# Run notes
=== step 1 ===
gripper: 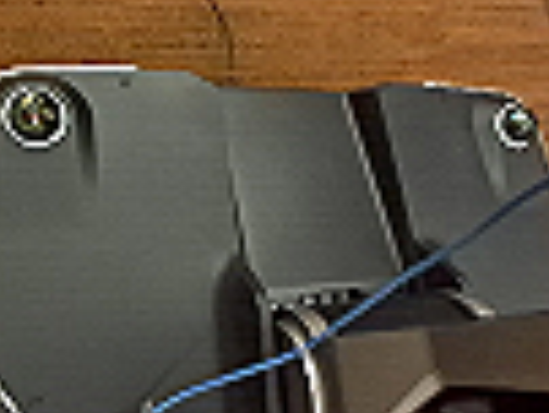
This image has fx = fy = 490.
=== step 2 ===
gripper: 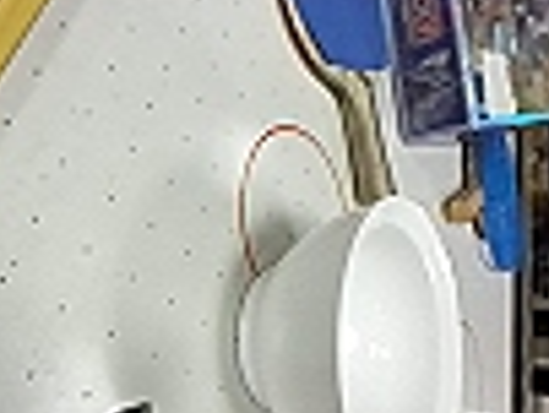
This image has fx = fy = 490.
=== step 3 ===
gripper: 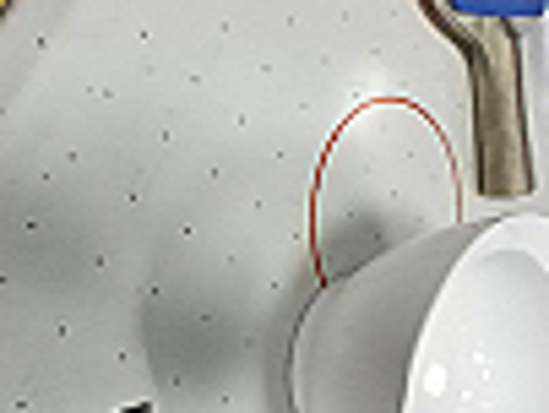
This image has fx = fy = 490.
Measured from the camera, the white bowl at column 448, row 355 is 26.2 centimeters away.
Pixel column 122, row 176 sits 17.3 centimeters from the camera.
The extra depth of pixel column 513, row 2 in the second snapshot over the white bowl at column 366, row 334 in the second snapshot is 25.3 centimeters.
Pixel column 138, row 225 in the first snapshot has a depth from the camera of 41.8 centimeters.
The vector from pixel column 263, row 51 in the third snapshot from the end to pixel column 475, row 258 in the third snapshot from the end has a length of 42.1 centimeters.
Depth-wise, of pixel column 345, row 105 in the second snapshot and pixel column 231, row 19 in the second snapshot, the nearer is pixel column 231, row 19 in the second snapshot.
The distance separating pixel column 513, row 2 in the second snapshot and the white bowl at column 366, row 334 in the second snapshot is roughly 44.4 centimeters.
